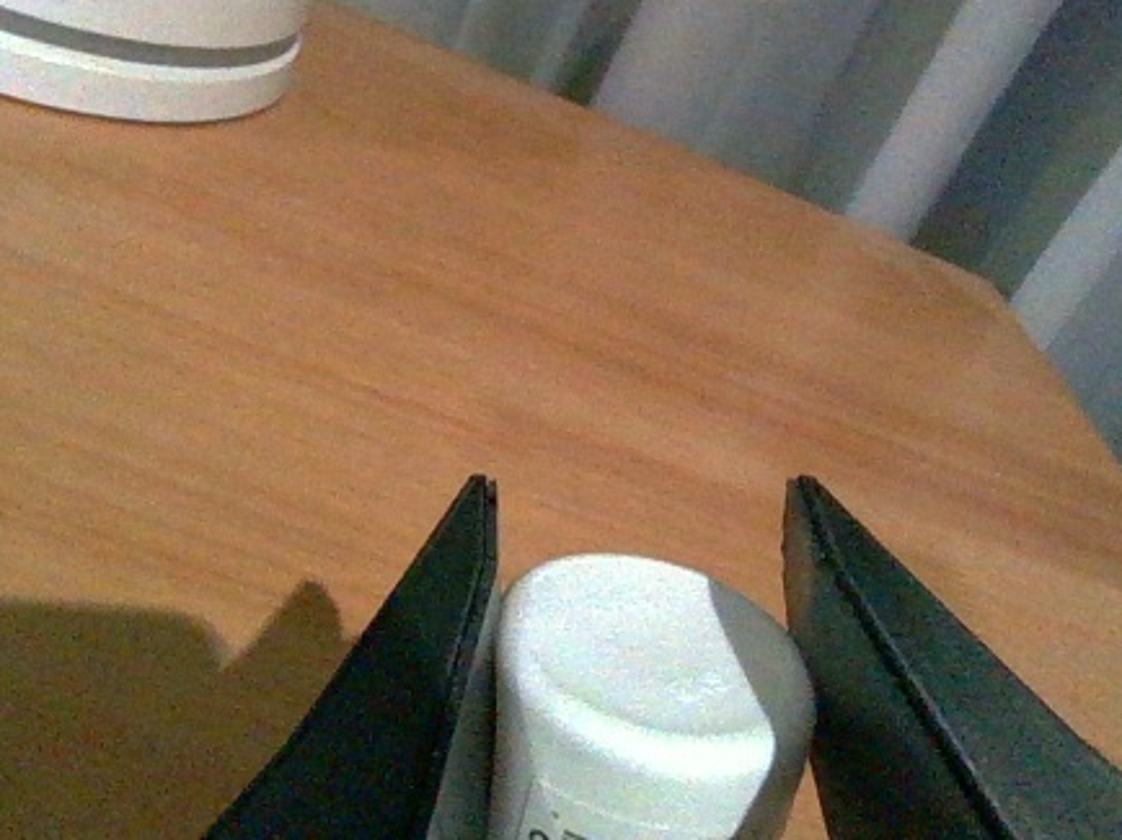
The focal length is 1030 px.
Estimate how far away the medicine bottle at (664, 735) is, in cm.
7.9
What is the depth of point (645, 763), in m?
0.07
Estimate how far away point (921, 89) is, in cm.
44.4
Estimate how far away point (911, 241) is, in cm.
48.0
